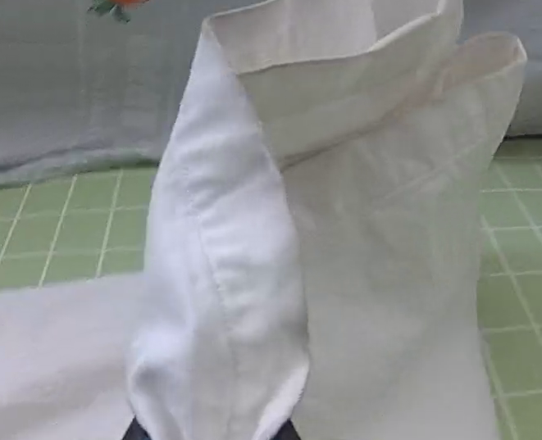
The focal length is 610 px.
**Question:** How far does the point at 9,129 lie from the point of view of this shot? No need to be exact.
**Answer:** 476 mm

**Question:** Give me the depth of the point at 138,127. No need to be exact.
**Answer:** 489 mm

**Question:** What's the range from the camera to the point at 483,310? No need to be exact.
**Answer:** 347 mm

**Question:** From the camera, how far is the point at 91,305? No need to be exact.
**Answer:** 343 mm

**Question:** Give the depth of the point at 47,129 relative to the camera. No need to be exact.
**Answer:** 479 mm

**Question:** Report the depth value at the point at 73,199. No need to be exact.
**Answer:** 451 mm

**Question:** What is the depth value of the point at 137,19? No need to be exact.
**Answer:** 419 mm

